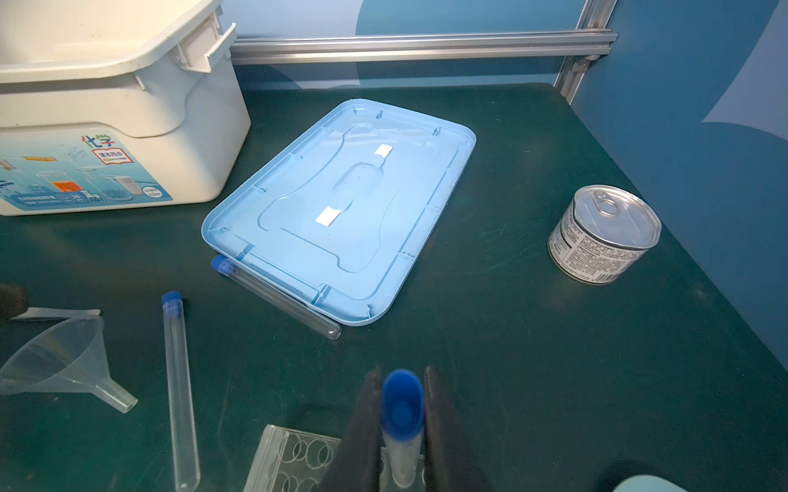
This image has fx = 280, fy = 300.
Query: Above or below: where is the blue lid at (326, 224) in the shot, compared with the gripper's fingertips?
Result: above
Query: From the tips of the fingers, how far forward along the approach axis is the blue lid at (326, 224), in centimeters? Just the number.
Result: 23.7
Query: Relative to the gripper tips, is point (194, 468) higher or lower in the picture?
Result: lower
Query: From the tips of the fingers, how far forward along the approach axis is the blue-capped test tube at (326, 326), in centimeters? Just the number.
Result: 12.9
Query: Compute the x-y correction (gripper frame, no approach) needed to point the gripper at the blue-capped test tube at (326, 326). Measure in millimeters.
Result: left: 63 / down: 108
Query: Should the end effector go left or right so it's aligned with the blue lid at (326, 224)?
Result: left
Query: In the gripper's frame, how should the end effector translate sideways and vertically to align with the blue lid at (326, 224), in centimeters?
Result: left: 8.1 / down: 6.2
